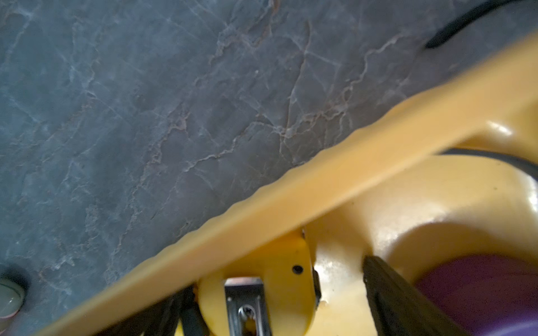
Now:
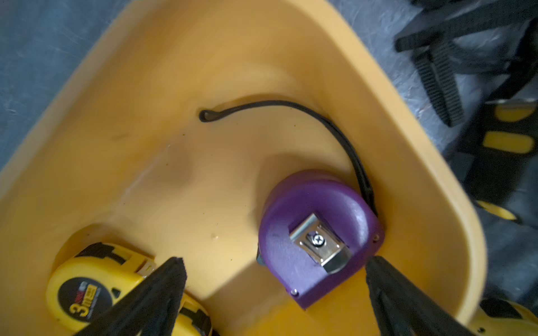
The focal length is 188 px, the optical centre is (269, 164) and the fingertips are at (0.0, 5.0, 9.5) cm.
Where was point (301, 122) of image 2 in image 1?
[505, 186]
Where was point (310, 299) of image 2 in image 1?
out of view
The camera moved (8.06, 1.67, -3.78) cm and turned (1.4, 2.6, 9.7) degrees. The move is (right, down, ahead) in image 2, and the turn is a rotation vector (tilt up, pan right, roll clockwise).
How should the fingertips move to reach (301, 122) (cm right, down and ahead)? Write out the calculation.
In image 1: (505, 186)
Lens distortion: small
Without the rotation = (505, 186) rotated by (-1.4, -2.6, -9.7) degrees = (485, 152)
Shift in x = 485 - 301 = 184 px
Pixels from centre = 485 - 269 = 216 px
Depth = (focal length · move right - pixels from centre · move ahead) / shift = (188 · 8.06 - 216 · (-3.78)) / 184 = (1515.28 - (-816.48)) / 184 = 2331.76 / 184 = 12.7 cm
Right of the camera = (x - centre x) · depth / focal length = (301 - 269) · 12.7 / 188 = 2.2 cm
Down from the camera = (y - centre y) · depth / focal length = (122 - 164) · 12.7 / 188 = -2.8 cm
From the fingertips = (right, down, depth) - fingertips = (2.2, -2.8, 12.7) - (0.0, 5.0, 9.5) = (2.2, -7.8, 3.2) cm
Between the fingers? no
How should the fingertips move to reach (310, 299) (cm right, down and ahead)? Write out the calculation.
In image 1: out of view, so can't triangulate
Depth by eye ≈ 11.4 cm
Right of the camera ≈ 2.5 cm
Down from the camera ≈ 7.7 cm
From the fingertips = (right, down, depth) - fingertips = (2.5, 7.7, 11.4) - (0.0, 5.0, 9.5) = (2.5, 2.7, 1.9) cm
Between the fingers? no
